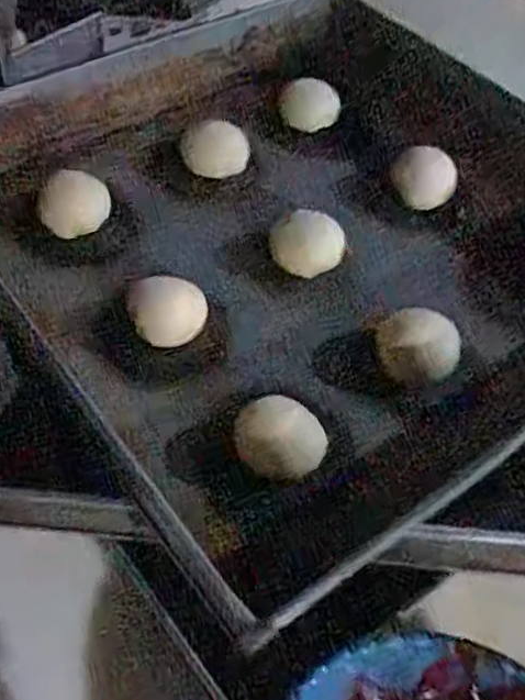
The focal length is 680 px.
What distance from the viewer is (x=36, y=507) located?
1.264ft

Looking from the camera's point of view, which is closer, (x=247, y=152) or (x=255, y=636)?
(x=255, y=636)

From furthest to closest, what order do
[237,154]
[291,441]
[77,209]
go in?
[237,154] > [77,209] > [291,441]

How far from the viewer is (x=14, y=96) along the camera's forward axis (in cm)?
48.2

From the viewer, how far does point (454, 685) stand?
0.408m

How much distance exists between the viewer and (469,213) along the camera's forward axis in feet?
1.739

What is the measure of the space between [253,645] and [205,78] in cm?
45.5

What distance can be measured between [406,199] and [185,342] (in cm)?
21.8

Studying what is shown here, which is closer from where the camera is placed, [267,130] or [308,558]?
[308,558]

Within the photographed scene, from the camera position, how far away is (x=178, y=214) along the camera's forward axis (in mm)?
494

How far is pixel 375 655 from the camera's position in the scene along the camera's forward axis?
1.342ft

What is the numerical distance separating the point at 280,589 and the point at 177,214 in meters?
0.266

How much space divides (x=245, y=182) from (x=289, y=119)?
0.077 metres

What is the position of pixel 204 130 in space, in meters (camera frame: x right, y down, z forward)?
(-0.045, -0.170, 0.526)

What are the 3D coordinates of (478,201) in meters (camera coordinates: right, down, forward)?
(0.164, -0.113, 0.528)

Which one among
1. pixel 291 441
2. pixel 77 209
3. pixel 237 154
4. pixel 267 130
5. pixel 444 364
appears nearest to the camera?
pixel 291 441

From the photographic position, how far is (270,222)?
0.514 metres

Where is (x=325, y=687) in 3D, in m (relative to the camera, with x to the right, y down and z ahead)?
(0.037, 0.196, 0.401)

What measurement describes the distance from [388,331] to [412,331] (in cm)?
1.5

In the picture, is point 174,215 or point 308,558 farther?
point 174,215

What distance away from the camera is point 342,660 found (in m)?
0.406

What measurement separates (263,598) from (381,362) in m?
0.162

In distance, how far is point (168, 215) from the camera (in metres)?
0.493
